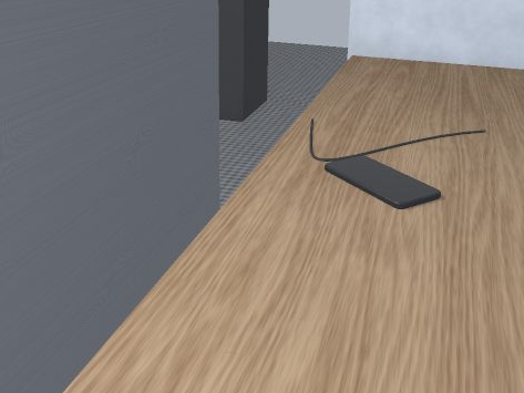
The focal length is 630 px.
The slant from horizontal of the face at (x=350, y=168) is 0°.
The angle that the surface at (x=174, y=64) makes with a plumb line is 0°.
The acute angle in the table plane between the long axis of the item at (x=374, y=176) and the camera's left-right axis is 59°.
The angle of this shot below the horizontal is 24°.
